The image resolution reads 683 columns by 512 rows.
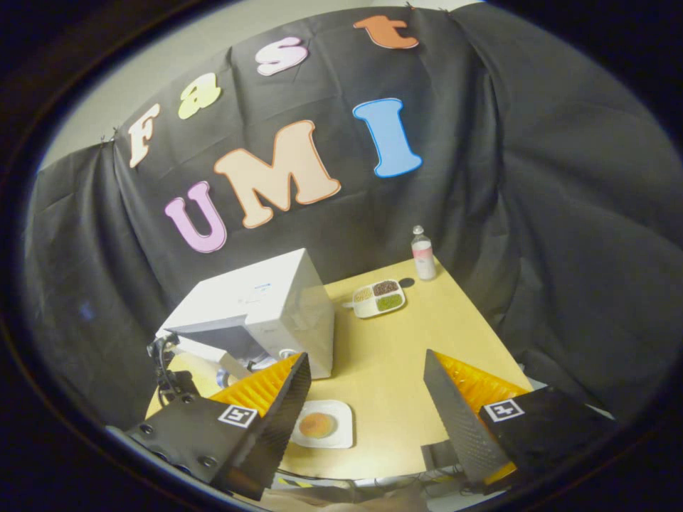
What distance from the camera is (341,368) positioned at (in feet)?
1.63

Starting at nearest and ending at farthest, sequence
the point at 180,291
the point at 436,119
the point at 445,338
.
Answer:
the point at 445,338 < the point at 436,119 < the point at 180,291

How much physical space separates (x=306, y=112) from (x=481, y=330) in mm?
905

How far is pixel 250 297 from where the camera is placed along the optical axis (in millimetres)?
462

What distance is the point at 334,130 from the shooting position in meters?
0.65

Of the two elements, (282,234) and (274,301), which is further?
(282,234)

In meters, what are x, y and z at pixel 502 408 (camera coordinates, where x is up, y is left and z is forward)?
(-0.072, -0.064, 0.055)

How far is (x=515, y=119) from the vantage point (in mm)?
471

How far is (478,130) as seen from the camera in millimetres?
623

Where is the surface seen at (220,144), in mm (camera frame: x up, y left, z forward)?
(467, 461, 663)

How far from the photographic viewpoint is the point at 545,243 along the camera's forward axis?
1.837ft

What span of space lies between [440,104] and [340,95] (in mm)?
353

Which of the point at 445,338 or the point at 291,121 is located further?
the point at 291,121

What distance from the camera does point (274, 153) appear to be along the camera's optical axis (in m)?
0.68

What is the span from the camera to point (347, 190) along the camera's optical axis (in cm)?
74.9

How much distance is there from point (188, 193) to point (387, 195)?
79.4 cm

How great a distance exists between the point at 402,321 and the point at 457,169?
0.64 m

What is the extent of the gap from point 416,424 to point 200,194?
3.422 ft

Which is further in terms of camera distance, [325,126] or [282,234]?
[282,234]

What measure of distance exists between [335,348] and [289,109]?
0.87 m

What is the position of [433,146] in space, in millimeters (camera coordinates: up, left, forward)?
(445, -313, 667)

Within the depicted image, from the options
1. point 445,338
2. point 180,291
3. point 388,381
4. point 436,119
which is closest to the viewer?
point 388,381

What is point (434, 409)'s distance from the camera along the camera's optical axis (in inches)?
12.16
